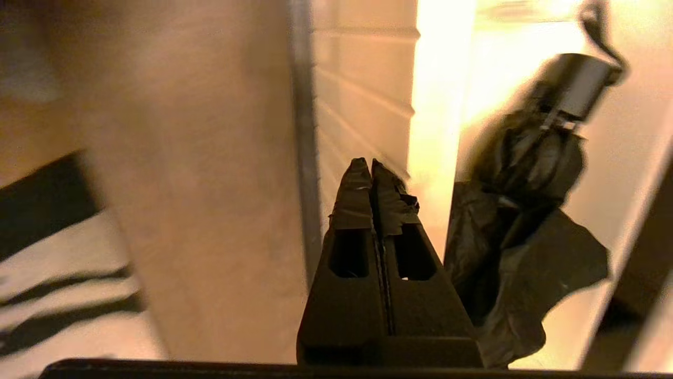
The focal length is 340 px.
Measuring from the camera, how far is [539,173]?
20.1cm
